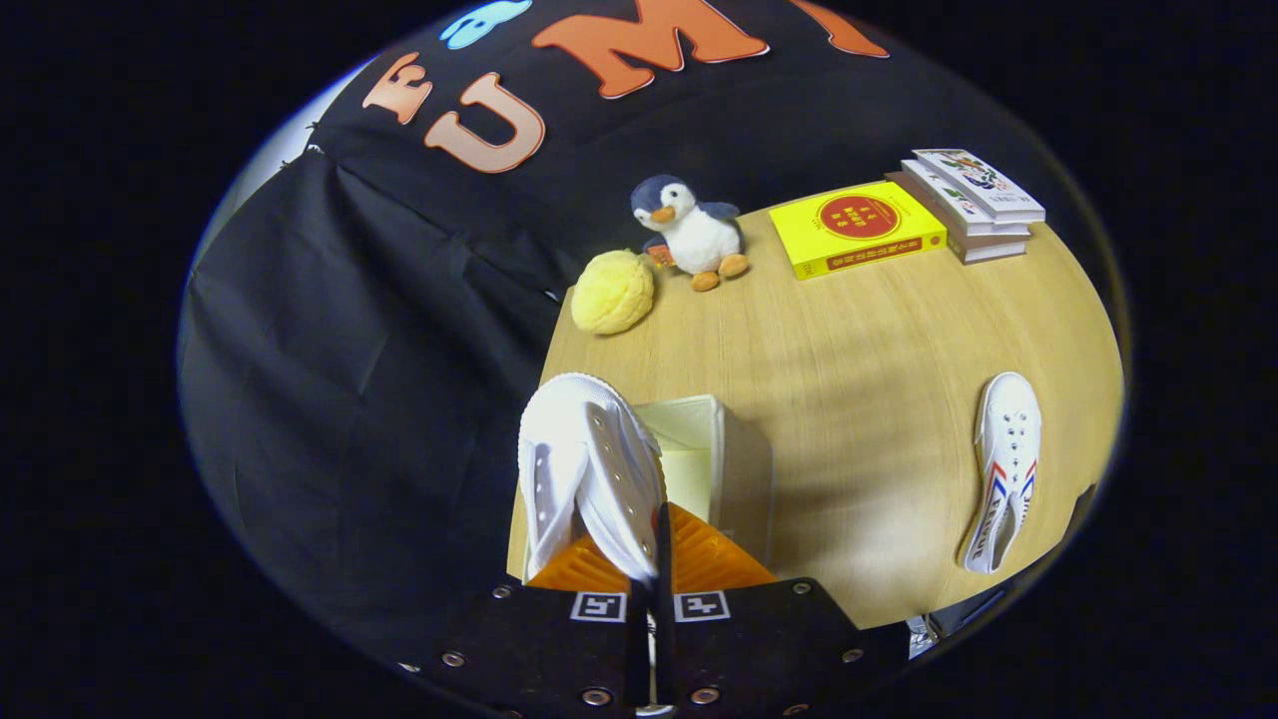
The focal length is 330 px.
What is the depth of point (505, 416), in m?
0.958
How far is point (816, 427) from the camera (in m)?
0.331
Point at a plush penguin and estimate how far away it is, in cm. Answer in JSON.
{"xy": [691, 233], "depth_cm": 45.9}
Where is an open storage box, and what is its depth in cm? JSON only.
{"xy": [699, 449], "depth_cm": 36.6}
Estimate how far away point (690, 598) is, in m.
0.065
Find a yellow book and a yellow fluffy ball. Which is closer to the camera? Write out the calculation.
Yellow book: pixel (857, 228), depth ≈ 36.8 cm
Yellow fluffy ball: pixel (612, 292), depth ≈ 51.6 cm
Comparison: 36.8 < 51.6
Closer to the camera: yellow book
